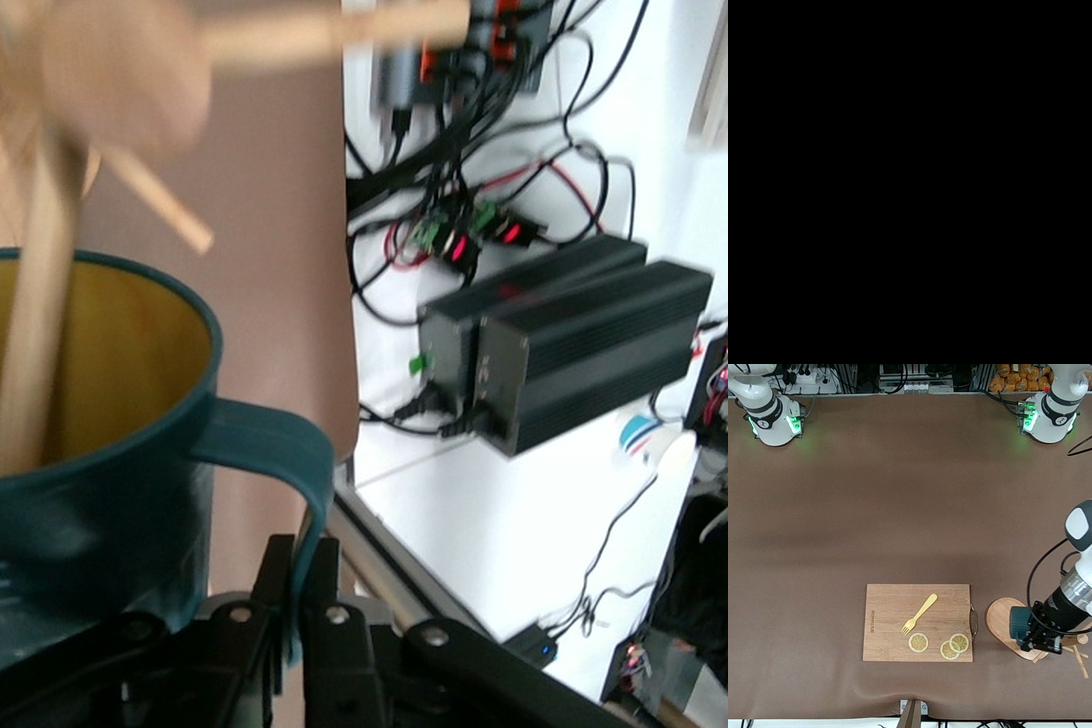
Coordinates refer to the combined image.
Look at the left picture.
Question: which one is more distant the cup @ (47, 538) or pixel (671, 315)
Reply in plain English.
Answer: In this photo, of the cup @ (47, 538) and pixel (671, 315), the more distant one is pixel (671, 315).

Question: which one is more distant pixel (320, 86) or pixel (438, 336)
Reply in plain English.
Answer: In this photo, of pixel (320, 86) and pixel (438, 336), the more distant one is pixel (438, 336).

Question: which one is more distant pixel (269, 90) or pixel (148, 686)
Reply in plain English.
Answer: In this photo, of pixel (269, 90) and pixel (148, 686), the more distant one is pixel (269, 90).

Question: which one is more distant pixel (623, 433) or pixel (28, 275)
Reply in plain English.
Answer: In this photo, of pixel (623, 433) and pixel (28, 275), the more distant one is pixel (623, 433).

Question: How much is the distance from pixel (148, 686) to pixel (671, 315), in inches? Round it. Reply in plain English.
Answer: Measured point to point, pixel (148, 686) and pixel (671, 315) are 22 inches apart.

